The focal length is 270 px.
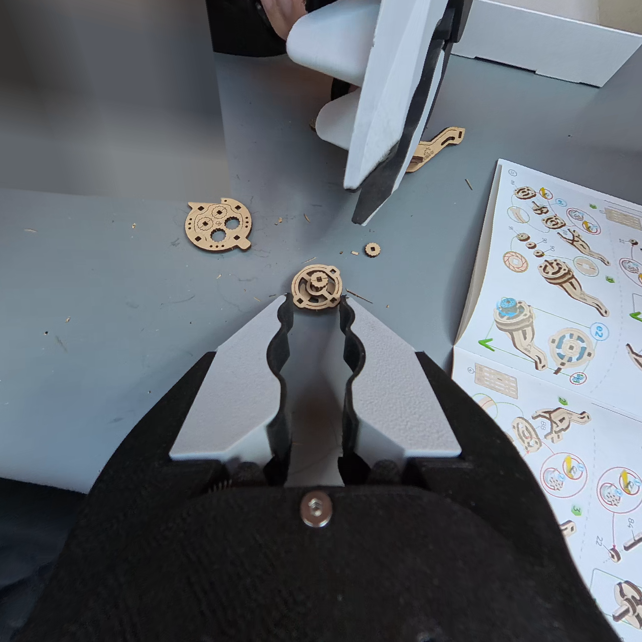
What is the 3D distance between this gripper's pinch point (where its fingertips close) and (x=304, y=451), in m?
0.08

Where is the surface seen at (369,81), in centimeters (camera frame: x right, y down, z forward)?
(1.7, -8.5, 9.6)

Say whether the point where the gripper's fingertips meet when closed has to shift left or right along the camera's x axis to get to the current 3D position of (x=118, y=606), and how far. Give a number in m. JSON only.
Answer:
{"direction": "left", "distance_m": 0.028}

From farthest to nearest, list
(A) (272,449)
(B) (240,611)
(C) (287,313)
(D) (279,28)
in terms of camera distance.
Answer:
(D) (279,28), (C) (287,313), (A) (272,449), (B) (240,611)

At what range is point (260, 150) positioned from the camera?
0.637 feet

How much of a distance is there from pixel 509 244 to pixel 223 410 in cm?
18.3

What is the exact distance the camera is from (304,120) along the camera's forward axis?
0.20m

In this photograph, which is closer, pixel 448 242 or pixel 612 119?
pixel 448 242

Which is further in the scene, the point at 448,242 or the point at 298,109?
the point at 298,109

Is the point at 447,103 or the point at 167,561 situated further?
the point at 447,103

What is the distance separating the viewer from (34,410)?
0.452 feet

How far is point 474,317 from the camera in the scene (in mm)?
151

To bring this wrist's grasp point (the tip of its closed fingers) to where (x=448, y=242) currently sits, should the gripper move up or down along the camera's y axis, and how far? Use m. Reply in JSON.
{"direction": "up", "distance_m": 0.039}

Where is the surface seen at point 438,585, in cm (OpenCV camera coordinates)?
(1.8, 4.1, 4.1)

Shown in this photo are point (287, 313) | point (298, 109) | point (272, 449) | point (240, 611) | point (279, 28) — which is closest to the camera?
point (240, 611)

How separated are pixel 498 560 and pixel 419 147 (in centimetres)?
21.8

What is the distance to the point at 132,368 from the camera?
146 mm

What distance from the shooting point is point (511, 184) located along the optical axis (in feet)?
0.62

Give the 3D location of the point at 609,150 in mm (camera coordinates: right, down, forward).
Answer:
(225, -133, 210)

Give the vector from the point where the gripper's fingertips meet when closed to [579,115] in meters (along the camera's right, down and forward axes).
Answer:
(0.213, -0.155, 0.067)

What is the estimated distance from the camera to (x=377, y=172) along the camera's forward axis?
13.5 centimetres

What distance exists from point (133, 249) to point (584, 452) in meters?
0.28

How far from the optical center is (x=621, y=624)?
0.397ft

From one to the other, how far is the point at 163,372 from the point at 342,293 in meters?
0.11

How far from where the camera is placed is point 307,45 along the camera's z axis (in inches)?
4.36

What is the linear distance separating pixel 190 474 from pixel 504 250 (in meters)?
0.19

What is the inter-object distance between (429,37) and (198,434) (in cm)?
15.6
